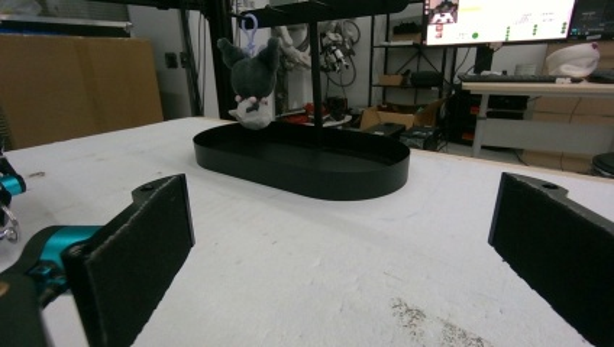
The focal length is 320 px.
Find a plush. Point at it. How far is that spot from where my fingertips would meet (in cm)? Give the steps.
Where the fingertips would meet: pixel (332, 191), depth ≈ 11.2 cm
Plush: pixel (252, 68), depth ≈ 43.5 cm
Ahead = object depth - fingertip depth = 43.5 - 11.2 = 32.3 cm
Right of the fingertips ≈ -8.4 cm
Down from the fingertips ≈ -15.1 cm
Distance = √(ahead² + right² + down²) = √(32.3² + (-8.4)² + (-15.1)²) = 36.6 cm
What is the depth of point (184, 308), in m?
0.181
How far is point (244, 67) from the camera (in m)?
0.438
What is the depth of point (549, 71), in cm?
142.9
